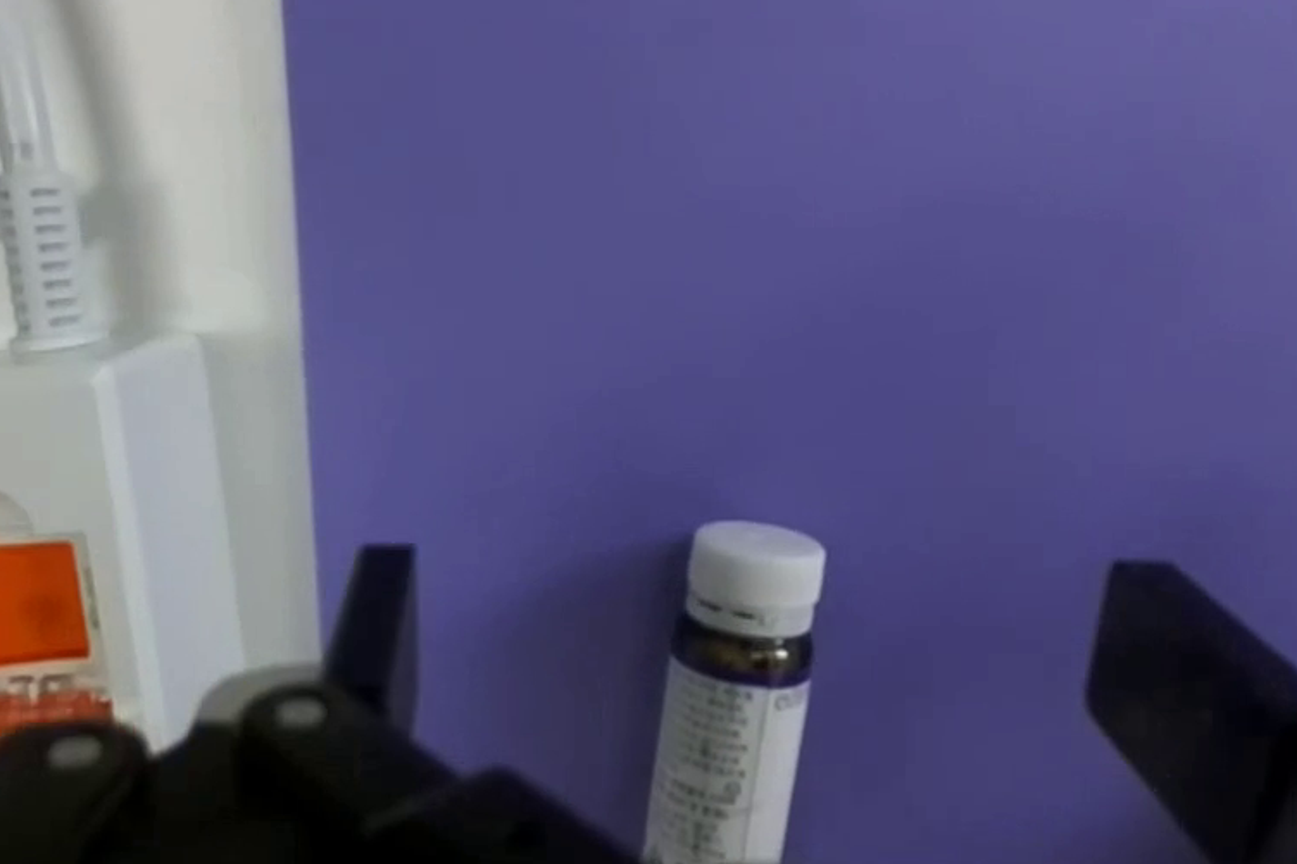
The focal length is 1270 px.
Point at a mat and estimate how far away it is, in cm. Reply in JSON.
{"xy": [935, 173], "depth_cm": 20.8}
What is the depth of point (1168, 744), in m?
0.14
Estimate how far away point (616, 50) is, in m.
0.21
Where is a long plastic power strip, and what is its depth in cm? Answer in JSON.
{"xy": [161, 550], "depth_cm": 20.7}
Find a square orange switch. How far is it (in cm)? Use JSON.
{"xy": [21, 607], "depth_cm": 20.5}
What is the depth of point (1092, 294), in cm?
21.0
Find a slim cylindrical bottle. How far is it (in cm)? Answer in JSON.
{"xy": [737, 714], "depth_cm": 20.7}
